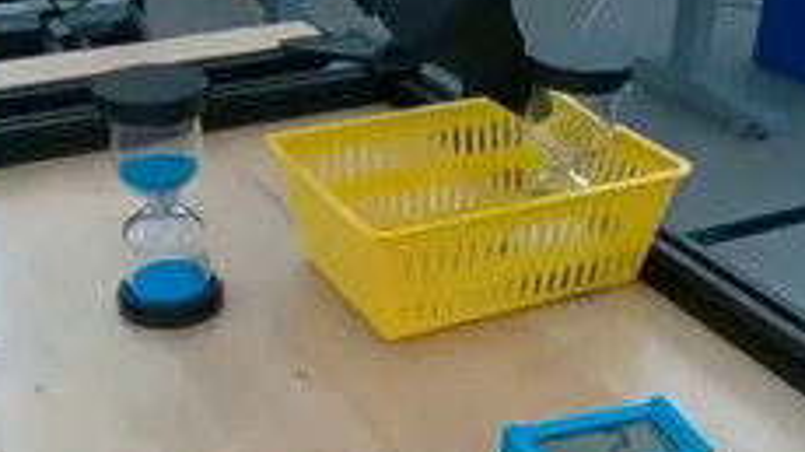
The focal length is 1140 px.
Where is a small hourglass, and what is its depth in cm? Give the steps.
Position in the image: (152, 99)
Edge pixels: (150, 66), (168, 329)
Size in the image = sqrt((168 - 150)^2 + (329 - 66)^2) = 264 px
True size ≈ 10.6 cm
Distance from the camera = focal length * true size / size in the image = 1140 * 10.6 / 264 = 45.8 cm
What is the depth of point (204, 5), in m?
3.17
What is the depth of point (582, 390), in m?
0.44
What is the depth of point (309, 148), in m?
0.51
